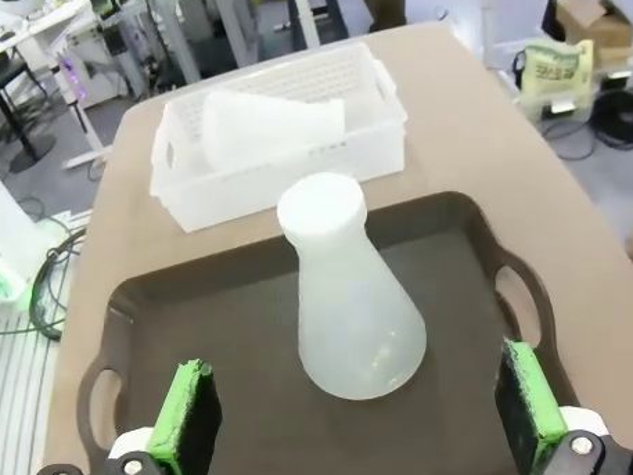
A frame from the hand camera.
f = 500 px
[request] Who's closer to the camera, pixel (x=13, y=22) or pixel (x=576, y=425)?
[reply] Pixel (x=576, y=425).
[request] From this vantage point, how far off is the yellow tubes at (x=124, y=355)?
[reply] Not found.
